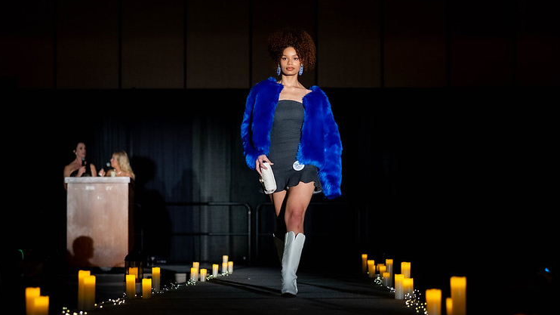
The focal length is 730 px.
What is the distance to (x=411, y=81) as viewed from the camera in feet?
38.2

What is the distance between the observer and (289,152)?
466 centimetres

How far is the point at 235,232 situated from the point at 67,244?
409cm

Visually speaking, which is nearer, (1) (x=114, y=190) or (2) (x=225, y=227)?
(1) (x=114, y=190)

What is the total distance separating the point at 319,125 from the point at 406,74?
732 cm

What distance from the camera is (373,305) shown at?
396cm

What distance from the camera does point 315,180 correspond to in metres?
4.64

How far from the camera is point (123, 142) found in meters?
11.5

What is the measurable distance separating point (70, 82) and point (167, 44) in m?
1.64

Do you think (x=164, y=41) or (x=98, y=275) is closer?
(x=98, y=275)

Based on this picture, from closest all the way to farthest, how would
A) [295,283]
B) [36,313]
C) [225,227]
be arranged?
1. [36,313]
2. [295,283]
3. [225,227]

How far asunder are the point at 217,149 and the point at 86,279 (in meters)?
7.72

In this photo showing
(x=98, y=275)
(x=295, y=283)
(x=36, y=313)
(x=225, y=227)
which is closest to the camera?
(x=36, y=313)

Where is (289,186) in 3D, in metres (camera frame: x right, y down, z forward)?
(0.06, 0.19, 4.63)

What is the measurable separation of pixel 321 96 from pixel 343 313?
1.60 m

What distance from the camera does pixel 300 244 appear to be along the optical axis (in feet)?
14.7

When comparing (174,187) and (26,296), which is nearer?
(26,296)

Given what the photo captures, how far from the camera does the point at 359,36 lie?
1172 cm

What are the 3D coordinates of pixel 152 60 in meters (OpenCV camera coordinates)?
(-2.06, -1.56, 11.82)

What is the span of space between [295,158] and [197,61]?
295 inches

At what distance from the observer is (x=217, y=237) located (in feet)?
37.6

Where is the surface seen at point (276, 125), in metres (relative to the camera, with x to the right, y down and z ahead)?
(-0.02, -0.20, 4.70)

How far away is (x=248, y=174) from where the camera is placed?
1155 centimetres
